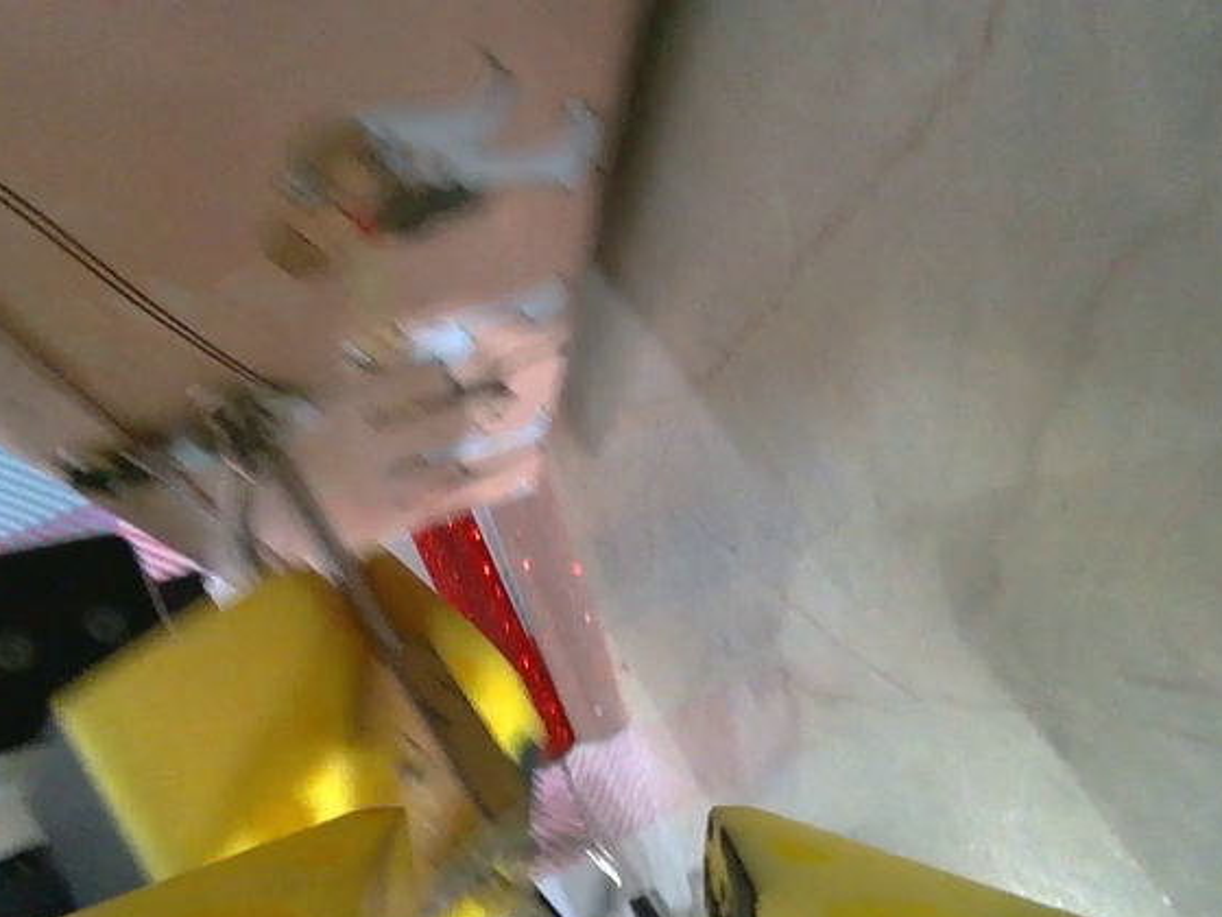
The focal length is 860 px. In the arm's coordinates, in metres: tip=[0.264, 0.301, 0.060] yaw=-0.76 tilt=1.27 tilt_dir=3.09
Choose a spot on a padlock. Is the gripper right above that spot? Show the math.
Padlock: pixel (433, 732)
Spot straight below the gripper: (937, 680)
Gap right in the image ≈ -0.022 m
Gap up in the image ≈ -0.018 m
Image right, in the arm's axes = (cos(yaw), sin(yaw)) = (cos(-0.76), sin(-0.76)) = (0.725, -0.689)
Image up, in the arm's axes = (-sin(yaw), cos(yaw)) = (0.689, 0.725)
Move = gap right × image right + gap up × image up = -0.022 × (0.725, -0.689) + (-0.018) × (0.689, 0.725) = (-0.028, 0.002) m
Target = tip + move = (0.264, 0.301) + (-0.028, 0.002) = (0.236, 0.303) m
Distance to move = √((-0.028)² + 0.002²) = 0.028 m
Lined up (within 0.02 m)? 0.028 ≥ 0.02, so no
